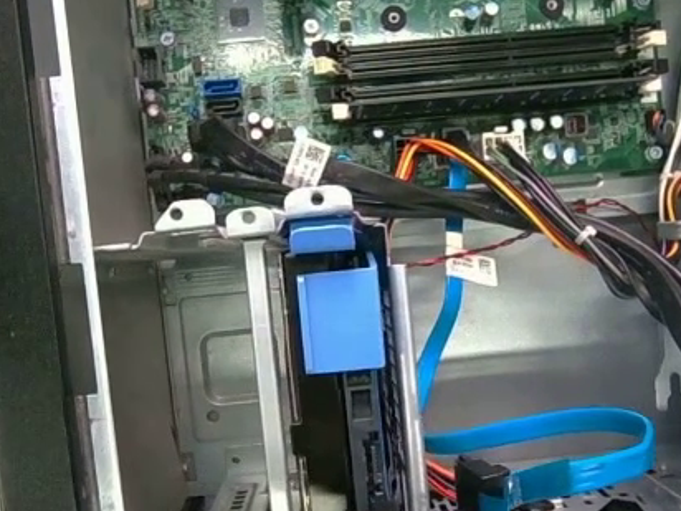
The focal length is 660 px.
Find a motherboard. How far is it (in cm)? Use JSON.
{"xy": [361, 20], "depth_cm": 30.5}
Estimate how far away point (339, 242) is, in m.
0.17
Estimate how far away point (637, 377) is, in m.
0.33
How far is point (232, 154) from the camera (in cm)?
25.0
